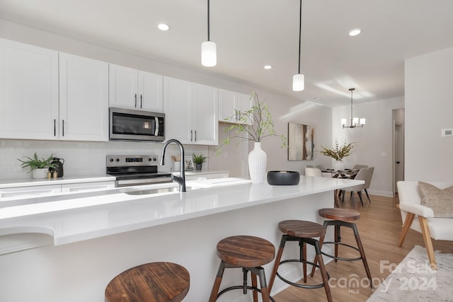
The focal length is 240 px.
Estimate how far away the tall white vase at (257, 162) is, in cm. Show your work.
Edge pixels: (257, 141), (257, 183)
Physical size ≈ 36.2 cm
Size in the image = 183 − 141 = 42 px
Distance = focal length × physical size ÷ size in the image = 240 × 36.2 ÷ 42 = 206.9 cm
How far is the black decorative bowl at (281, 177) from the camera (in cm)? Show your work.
Edge pixels: (266, 178), (299, 178)
Physical size ≈ 27.0 cm
Size in the image = 299 − 266 = 33 px
Distance = focal length × physical size ÷ size in the image = 240 × 27.0 ÷ 33 = 196.4 cm
